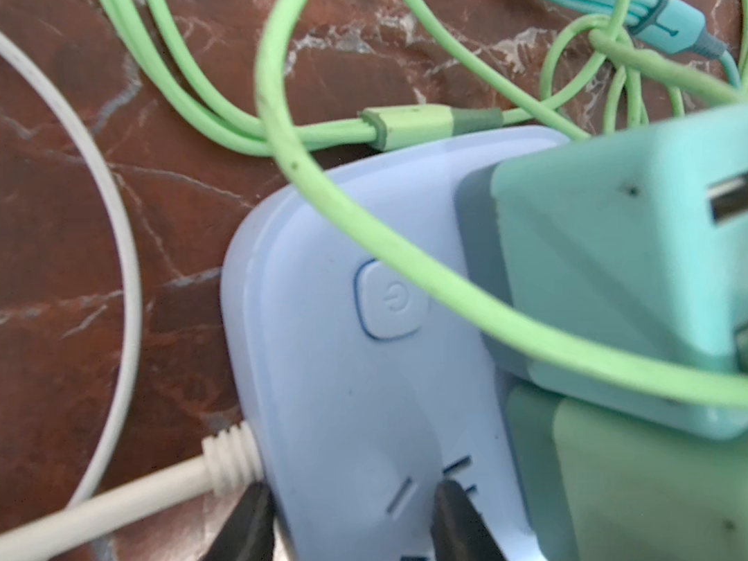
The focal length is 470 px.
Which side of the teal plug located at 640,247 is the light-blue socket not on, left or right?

right

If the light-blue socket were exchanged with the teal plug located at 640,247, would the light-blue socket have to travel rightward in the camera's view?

yes

